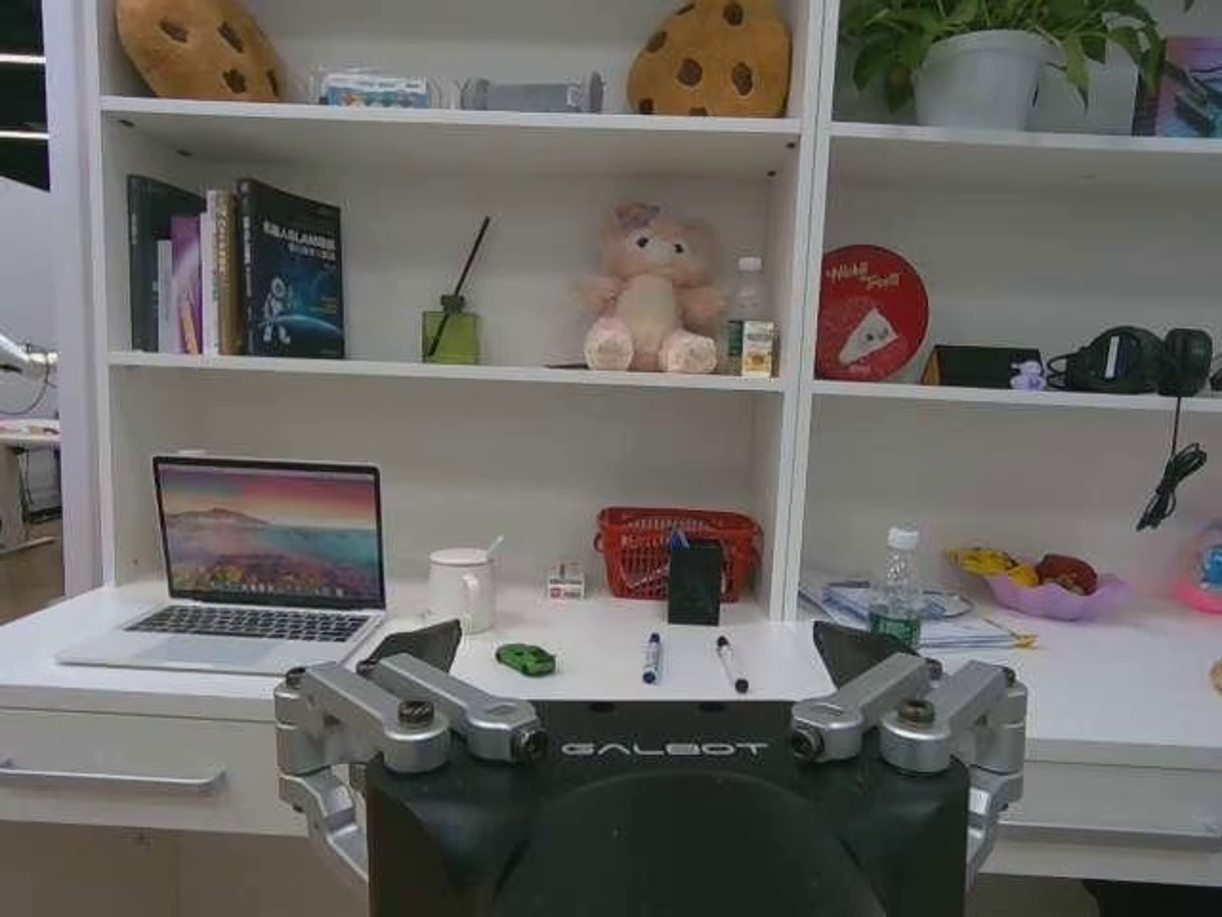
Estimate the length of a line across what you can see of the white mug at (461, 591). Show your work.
True span ≈ 8.3 cm
Endpoints: (428, 591), (493, 591)
Span in the image = 493 − 428 = 65 px
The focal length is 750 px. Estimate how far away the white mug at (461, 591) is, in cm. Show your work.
Distance from the camera = focal length × true span / span in the image = 750 × 8.3 / 65 = 95.8 cm
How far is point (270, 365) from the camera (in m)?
1.036
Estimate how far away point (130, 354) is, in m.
1.053
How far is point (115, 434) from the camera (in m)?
1.074
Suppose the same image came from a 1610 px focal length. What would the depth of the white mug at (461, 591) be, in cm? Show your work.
Distance from the camera = focal length × true span / span in the image = 1610 × 8.3 / 65 = 205.6 cm
